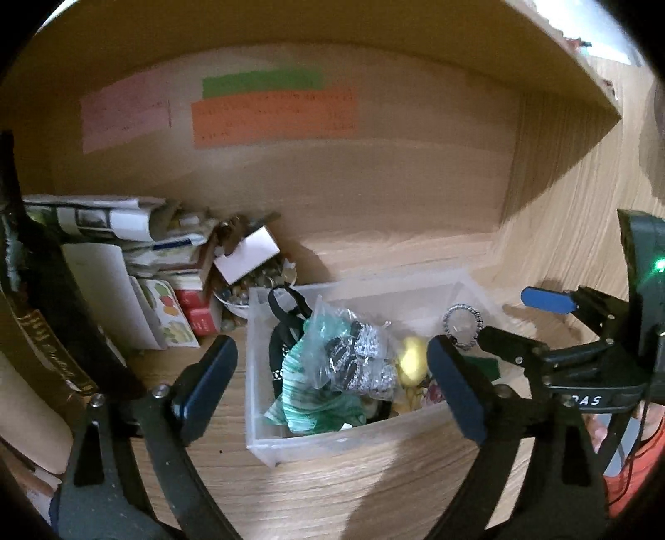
Input: How far is the surface at column 510, row 246 from where the picture was taken? Round it.
Output: 42 centimetres.
Input: Depth difference? the surface at column 515, row 176 vs. the surface at column 489, row 102. Round it.
Output: 7 centimetres.
Input: If I'm looking through this camera, how far away is the surface at column 523, row 229? Round it.
Output: 38 centimetres.
Input: Would you say the surface at column 356, row 445 or the surface at column 267, row 137 is farther from the camera?
Output: The surface at column 267, row 137.
